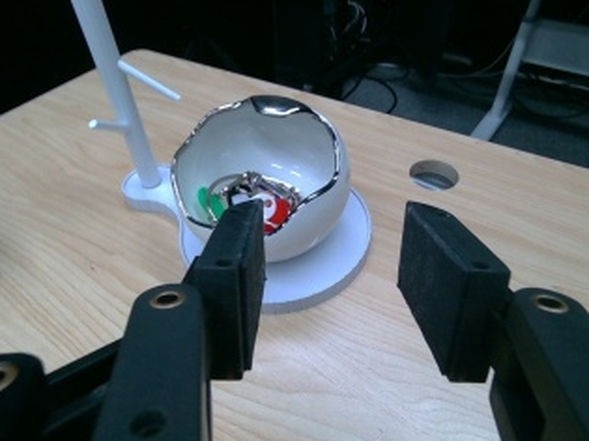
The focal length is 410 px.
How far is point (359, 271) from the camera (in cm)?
33.4
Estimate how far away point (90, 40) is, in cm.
30.7
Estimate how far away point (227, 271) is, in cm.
7.3
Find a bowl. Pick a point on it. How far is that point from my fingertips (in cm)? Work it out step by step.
Where the fingertips would meet: at (332, 243), depth ≈ 11.2 cm
Bowl: at (260, 150), depth ≈ 36.3 cm
Forward = object depth - fingertip depth = 36.3 - 11.2 = 25.1 cm
Right of the fingertips ≈ -4.4 cm
Down from the fingertips ≈ -6.9 cm
Straight-line distance = √(forward² + right² + down²) = √(25.1² + (-4.4)² + (-6.9)²) = 26.4 cm
